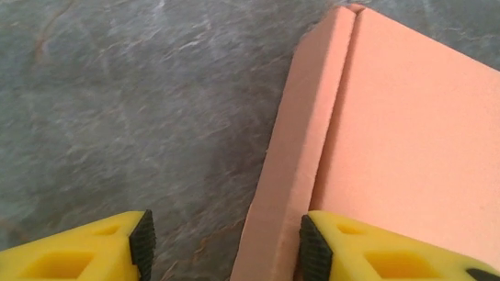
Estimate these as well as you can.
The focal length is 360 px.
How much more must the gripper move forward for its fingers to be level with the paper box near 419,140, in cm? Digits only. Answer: 4.1
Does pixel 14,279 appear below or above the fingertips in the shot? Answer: Below.
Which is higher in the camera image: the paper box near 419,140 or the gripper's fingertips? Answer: The paper box near 419,140.
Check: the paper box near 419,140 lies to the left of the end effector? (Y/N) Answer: N.
